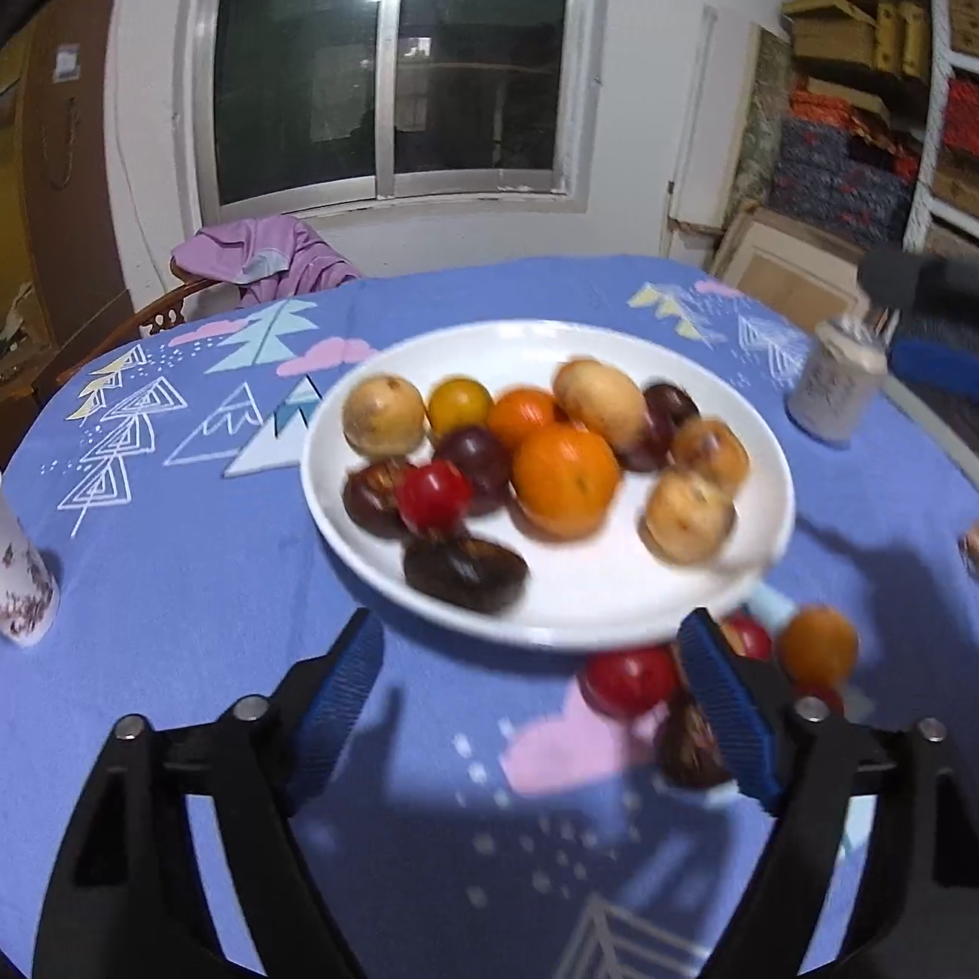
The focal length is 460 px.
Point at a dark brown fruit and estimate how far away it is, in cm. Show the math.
Location: (468, 572)
Edge pixels: (405, 552), (522, 589)
Apparent size = sqrt((522 - 405)^2 + (589 - 552)^2) = 123 px
Real size ≈ 4.5 cm
Distance = focal length * real size / apparent size = 460 * 4.5 / 123 = 16.8 cm
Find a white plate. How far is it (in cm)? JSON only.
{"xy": [598, 593], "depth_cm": 19.4}
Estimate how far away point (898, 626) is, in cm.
18.9
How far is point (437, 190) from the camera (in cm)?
112.4
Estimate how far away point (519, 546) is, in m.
0.210
